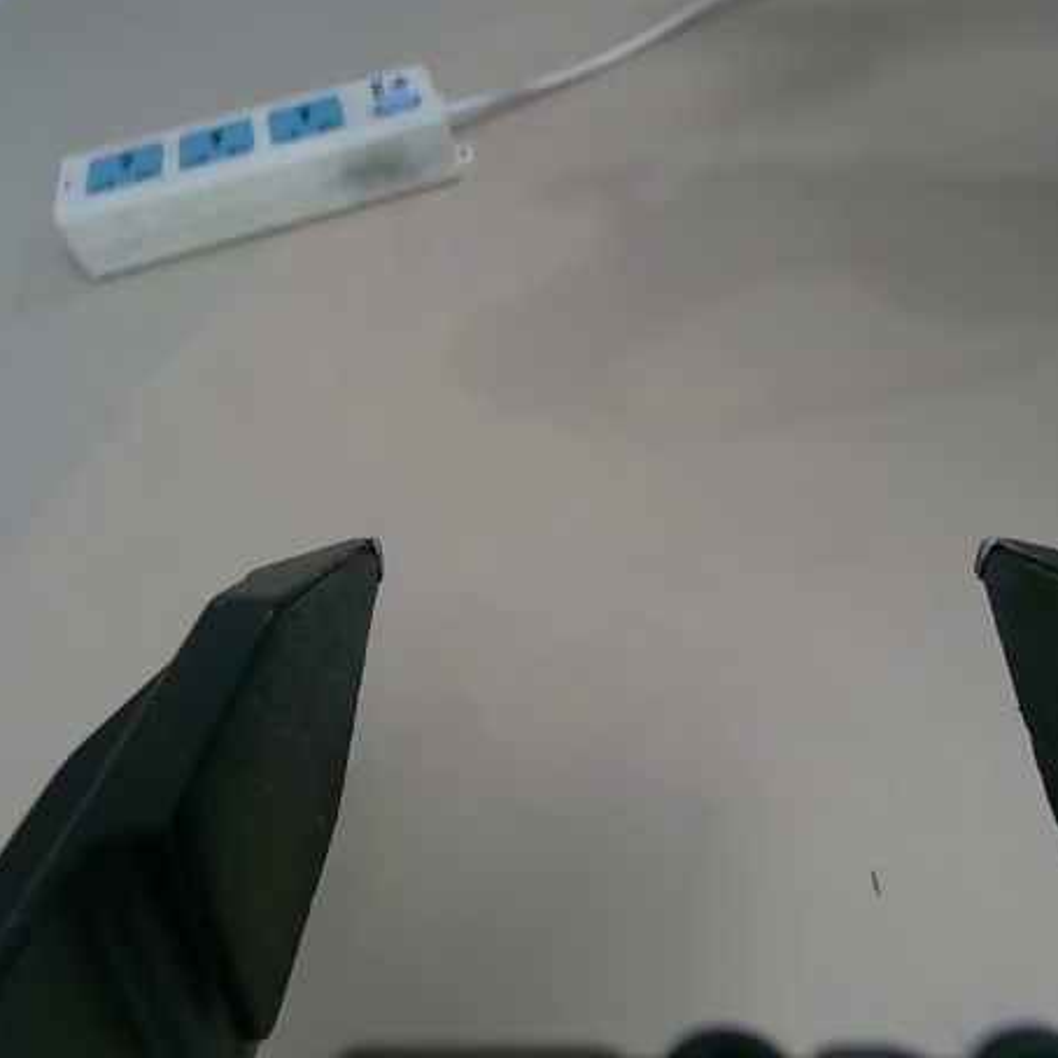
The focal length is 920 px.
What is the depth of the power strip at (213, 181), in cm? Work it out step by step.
Actual size ≈ 15.7 cm
Opposite edges: (59, 224), (448, 118)
Size in the image = √((448 - 59)² + (224 - 118)²) = 403 px
Distance from the camera = focal length × actual size / size in the image = 920 × 15.7 / 403 = 35.8 cm
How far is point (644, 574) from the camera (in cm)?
25.3
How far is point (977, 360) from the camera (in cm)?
28.9
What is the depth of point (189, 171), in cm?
36.4
